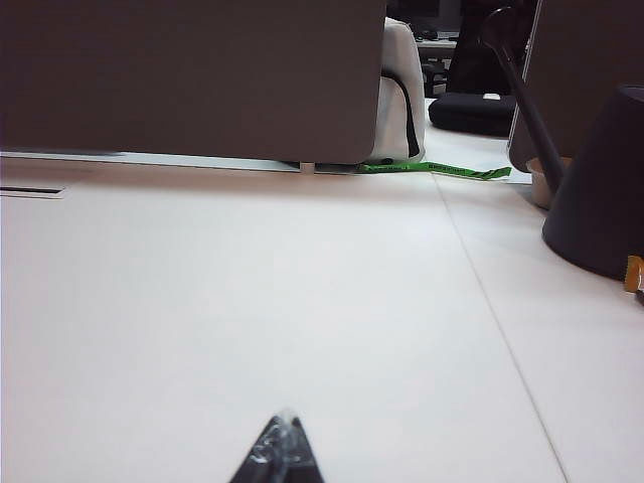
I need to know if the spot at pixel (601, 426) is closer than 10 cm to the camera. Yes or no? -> No.
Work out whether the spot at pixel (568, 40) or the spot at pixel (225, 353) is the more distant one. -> The spot at pixel (568, 40).
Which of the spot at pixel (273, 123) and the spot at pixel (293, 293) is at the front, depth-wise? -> The spot at pixel (293, 293).
